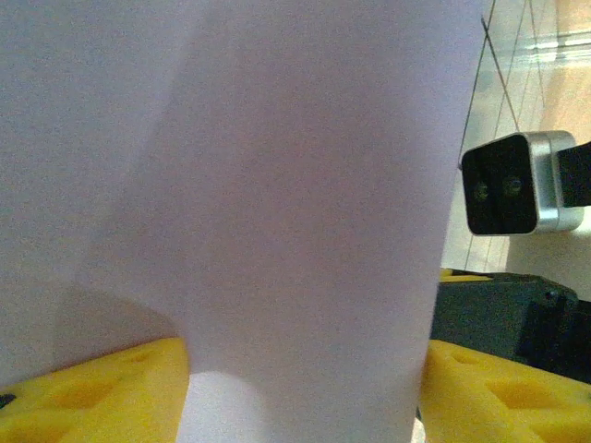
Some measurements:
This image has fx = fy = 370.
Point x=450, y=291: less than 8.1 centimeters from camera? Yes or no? No
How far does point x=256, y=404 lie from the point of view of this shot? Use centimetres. 9.9 centimeters
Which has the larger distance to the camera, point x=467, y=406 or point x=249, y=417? Point x=249, y=417
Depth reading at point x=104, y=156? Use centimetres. 7.6 centimeters
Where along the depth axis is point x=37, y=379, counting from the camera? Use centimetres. 7.0 centimeters
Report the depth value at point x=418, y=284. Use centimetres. 8.9 centimeters
